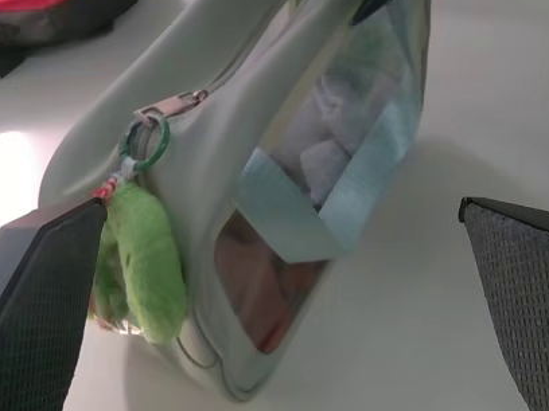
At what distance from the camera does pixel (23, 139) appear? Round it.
It's 41 centimeters away.
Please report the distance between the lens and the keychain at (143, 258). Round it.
Close to 17 centimeters.
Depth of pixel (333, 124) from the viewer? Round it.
Looks like 30 centimeters.
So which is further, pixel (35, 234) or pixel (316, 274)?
Pixel (316, 274) lies farther out.
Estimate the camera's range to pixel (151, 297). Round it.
It's roughly 17 centimeters from the lens.
